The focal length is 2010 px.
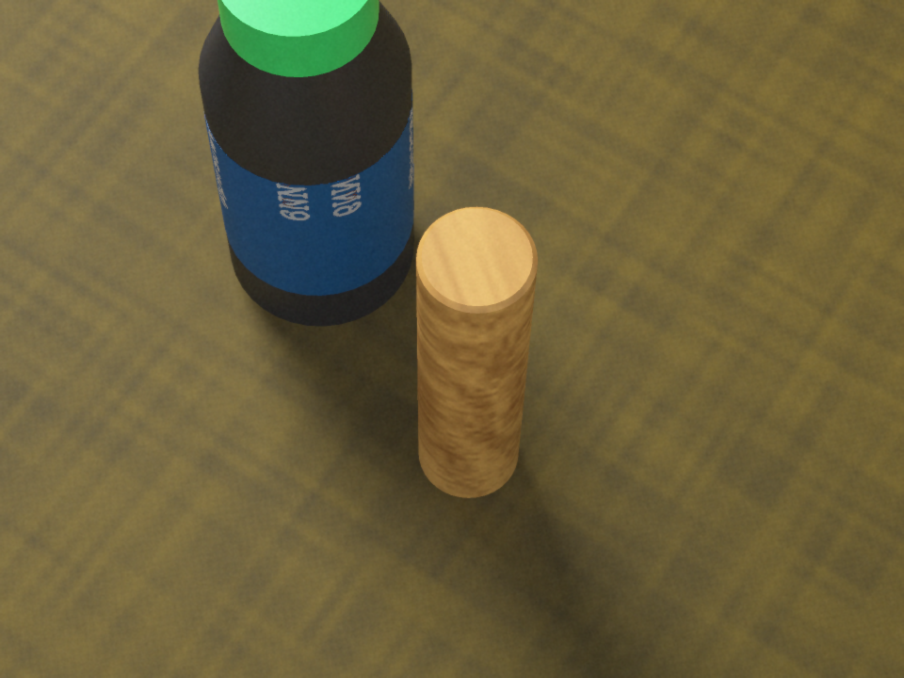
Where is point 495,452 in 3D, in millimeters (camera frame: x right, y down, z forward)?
(9, 23, 413)

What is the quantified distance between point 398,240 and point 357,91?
0.200 feet

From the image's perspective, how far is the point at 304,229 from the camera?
1.350ft

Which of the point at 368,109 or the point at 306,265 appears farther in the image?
the point at 306,265

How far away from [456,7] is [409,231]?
0.076 m

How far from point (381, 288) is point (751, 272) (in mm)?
85

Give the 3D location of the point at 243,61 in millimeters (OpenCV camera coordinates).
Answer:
(-39, -52, 377)

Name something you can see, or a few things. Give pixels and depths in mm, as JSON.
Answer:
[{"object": "cylinder", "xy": [473, 347], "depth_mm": 367}]

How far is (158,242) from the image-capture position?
46.0 cm

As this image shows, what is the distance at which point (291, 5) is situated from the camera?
36.4cm

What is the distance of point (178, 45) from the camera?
1.589 feet

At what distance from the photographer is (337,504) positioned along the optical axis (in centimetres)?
43.2

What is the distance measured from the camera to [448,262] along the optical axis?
0.358m

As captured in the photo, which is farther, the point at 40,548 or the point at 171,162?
the point at 171,162

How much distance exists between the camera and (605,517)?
0.431m

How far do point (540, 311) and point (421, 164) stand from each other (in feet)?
0.155

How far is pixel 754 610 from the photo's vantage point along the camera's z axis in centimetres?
42.2

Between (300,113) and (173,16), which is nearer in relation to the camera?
(300,113)
